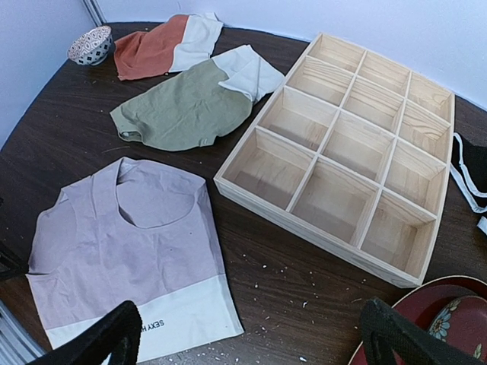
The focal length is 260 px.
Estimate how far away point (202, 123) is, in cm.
38.4
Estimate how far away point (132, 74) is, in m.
0.452
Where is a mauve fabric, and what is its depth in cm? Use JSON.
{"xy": [127, 233], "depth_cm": 32.1}
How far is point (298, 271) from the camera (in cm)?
29.3
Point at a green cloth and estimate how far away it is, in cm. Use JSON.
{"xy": [181, 114], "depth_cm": 39.6}
